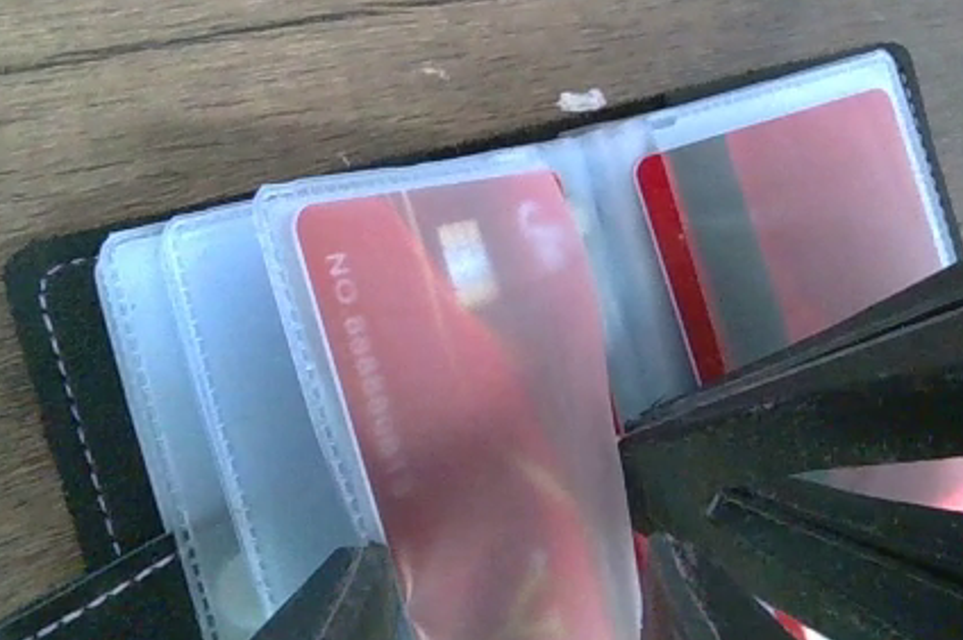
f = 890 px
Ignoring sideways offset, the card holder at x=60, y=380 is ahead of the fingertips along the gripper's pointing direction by 25 mm.
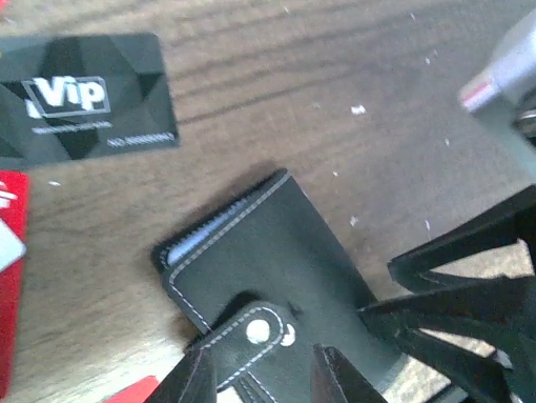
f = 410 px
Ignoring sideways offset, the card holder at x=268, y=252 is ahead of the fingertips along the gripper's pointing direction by 83 mm.
